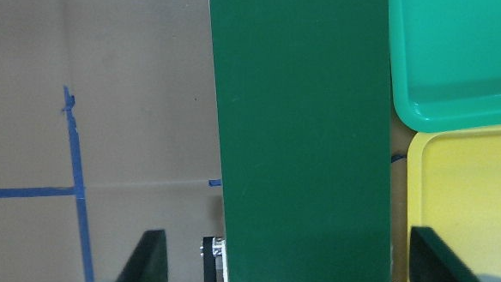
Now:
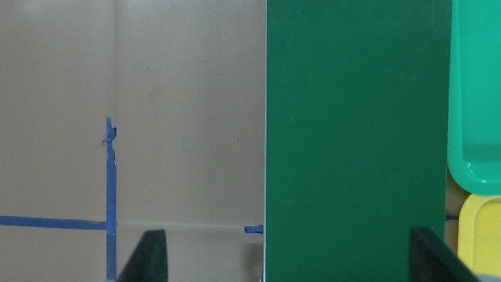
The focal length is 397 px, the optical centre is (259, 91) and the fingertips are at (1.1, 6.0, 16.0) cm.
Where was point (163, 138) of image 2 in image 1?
[121, 102]
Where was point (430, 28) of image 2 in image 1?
out of view
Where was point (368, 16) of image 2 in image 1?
out of view
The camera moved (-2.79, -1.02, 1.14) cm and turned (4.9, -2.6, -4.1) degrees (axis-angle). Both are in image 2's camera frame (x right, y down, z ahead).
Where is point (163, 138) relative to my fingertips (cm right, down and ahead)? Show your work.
In image 1: (121, 102)
Lens distortion: small
With the camera's turn undone = (121, 102) rotated by (-4.9, 2.6, 4.1) degrees = (139, 127)
Parallax in x = 139 - 163 = -24 px
Pixels from centre = 139 - 259 = -120 px
Depth = (focal length * move right - pixels from centre * move ahead) / parallax = (397 * (-2.79) - (-120) * 1.14) / (-24) = (-1107.63 - (-136.8)) / (-24) = -970.83 / (-24) = 40.5 cm
Right of the camera = (x - centre x) * depth / focal length = (163 - 259) * 40.5 / 397 = -9.8 cm
Down from the camera = (y - centre y) * depth / focal length = (138 - 91) * 40.5 / 397 = 4.8 cm
From the fingertips = (right, down, depth) - fingertips = (-9.8, 4.8, 40.5) - (1.1, 6.0, 16.0) = (-10.9, -1.2, 24.5) cm
If I closed now, would that point be between the fingertips? no
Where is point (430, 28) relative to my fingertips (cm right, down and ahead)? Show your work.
In image 1: out of view, so can't triangulate
Depth by eye ≈ 31.5 cm
Right of the camera = (x - centre x) * depth / focal length = (430 - 259) * 31.5 / 397 = 13.6 cm
Down from the camera = (y - centre y) * depth / focal length = (28 - 91) * 31.5 / 397 = -5.0 cm
From the fingertips = (right, down, depth) - fingertips = (13.6, -5.0, 31.5) - (1.1, 6.0, 16.0) = (12.5, -11.0, 15.5) cm
If I closed now, would that point be between the fingertips? no
